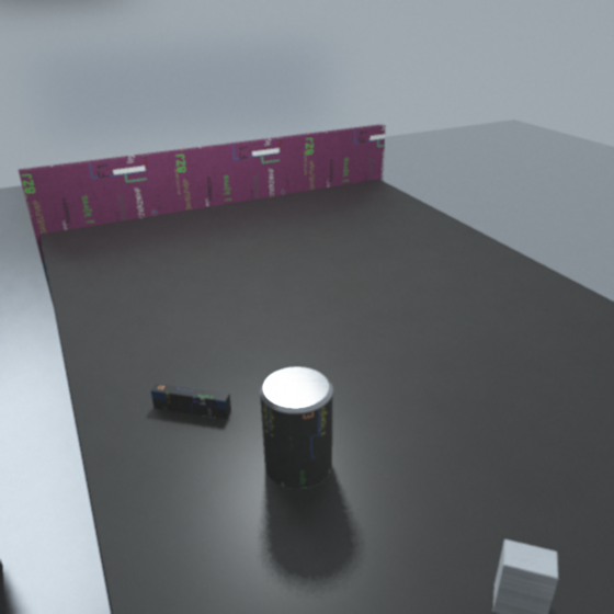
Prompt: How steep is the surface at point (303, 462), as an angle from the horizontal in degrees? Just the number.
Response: 90

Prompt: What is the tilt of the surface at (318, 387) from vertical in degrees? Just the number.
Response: 90

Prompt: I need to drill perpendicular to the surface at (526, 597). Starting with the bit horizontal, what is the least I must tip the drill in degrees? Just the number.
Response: 0

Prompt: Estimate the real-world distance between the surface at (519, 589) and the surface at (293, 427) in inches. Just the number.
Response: 9

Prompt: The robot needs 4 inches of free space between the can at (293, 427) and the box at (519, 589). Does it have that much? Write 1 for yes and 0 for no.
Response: 1

